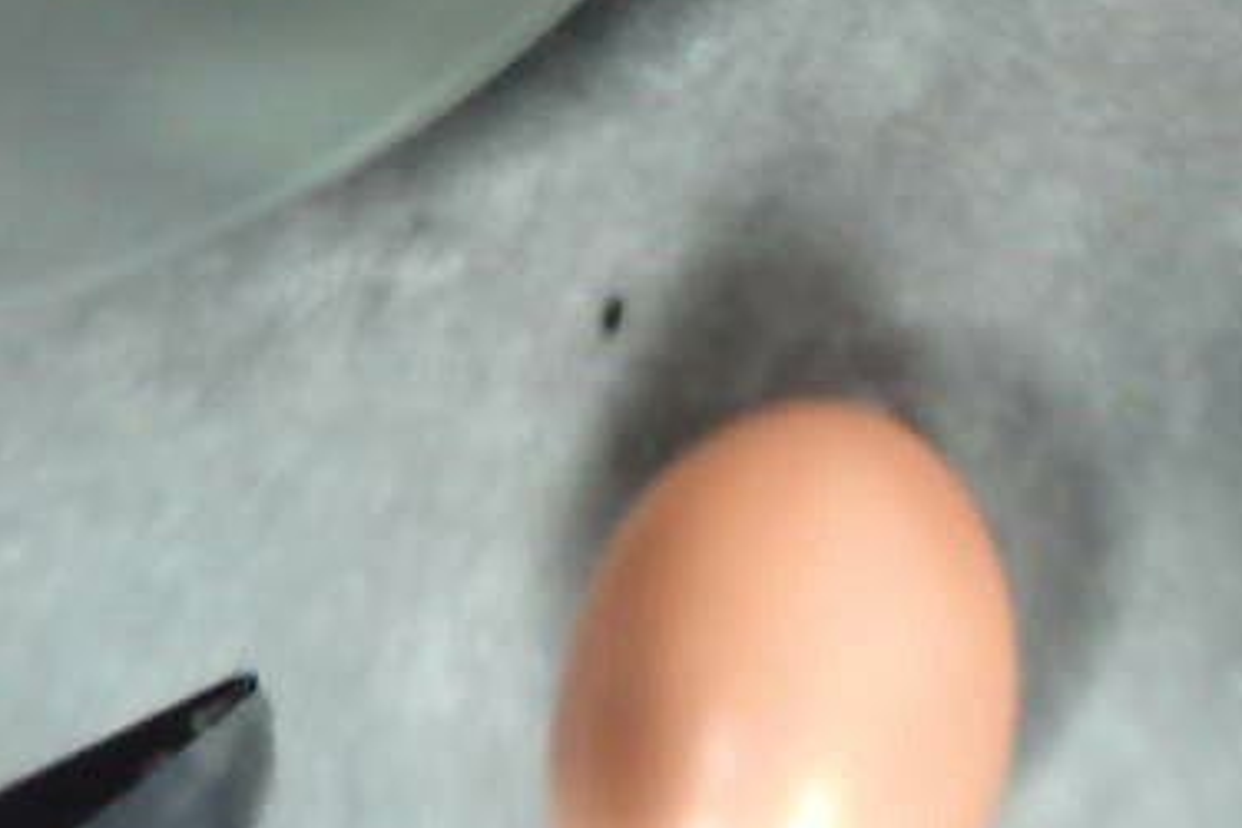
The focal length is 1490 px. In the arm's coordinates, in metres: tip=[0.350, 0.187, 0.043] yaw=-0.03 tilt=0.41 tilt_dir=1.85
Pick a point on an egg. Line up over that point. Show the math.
Egg: at (779, 720)
Going straight down, the gripper lands at: (813, 717)
Error right in the image ≈ -0.002 m
Error up in the image ≈ 0.001 m
Image right, in the arm's axes = (cos(yaw), sin(yaw)) = (cos(-0.03), sin(-0.03)) = (1.000, -0.030)
Image up, in the arm's axes = (-sin(yaw), cos(yaw)) = (0.030, 1.000)
Move = error right × image right + error up × image up = -0.002 × (1.000, -0.030) + 0.001 × (0.030, 1.000) = (-0.002, 0.001) m
Target = tip + move = (0.350, 0.187) + (-0.002, 0.001) = (0.348, 0.188) m
Distance to move = √((-0.002)² + 0.001²) = 0.002 m
Lined up already (within 0.02 m)? 0.002 < 0.02, so yes
